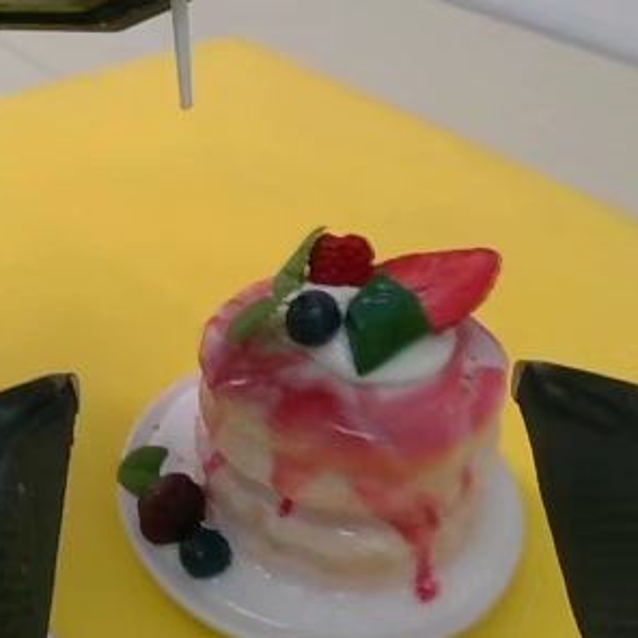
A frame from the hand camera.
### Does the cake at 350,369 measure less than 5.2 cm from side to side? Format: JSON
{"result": false}

